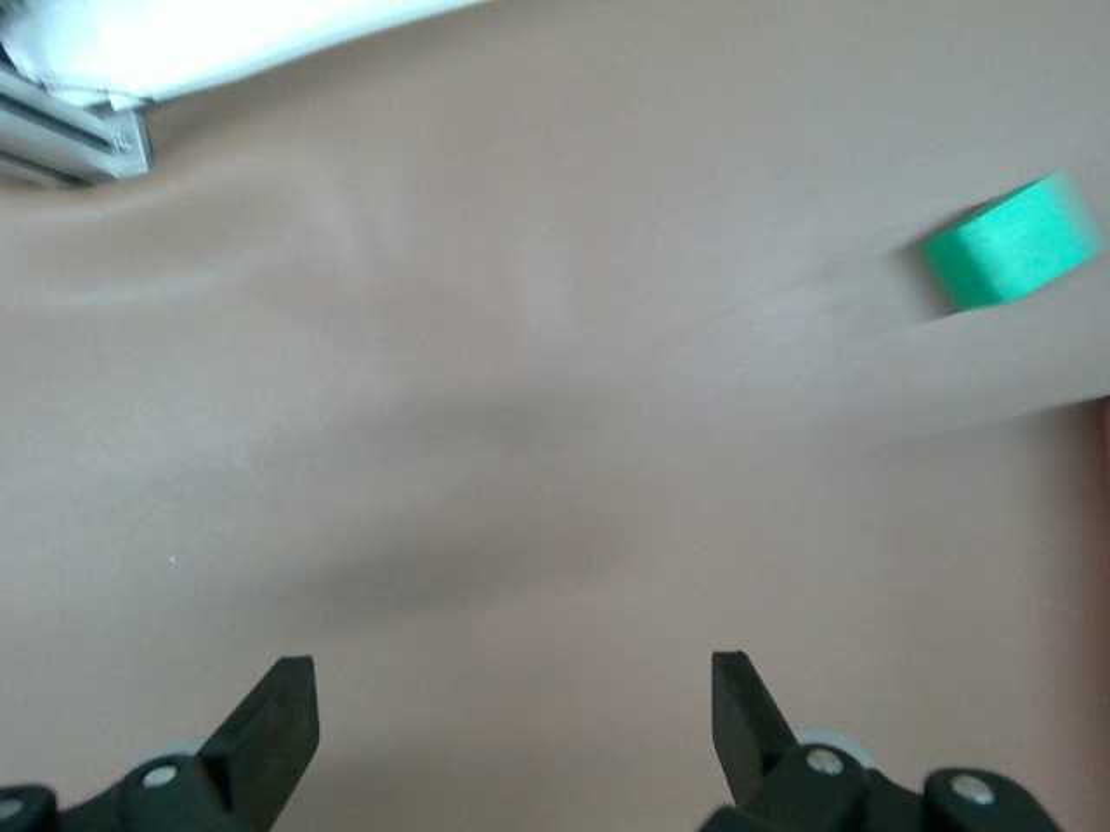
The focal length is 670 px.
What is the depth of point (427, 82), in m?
0.410
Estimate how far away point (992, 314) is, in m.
0.400
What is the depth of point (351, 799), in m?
0.455
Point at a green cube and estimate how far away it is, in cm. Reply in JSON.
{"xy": [1031, 234], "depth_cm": 34.8}
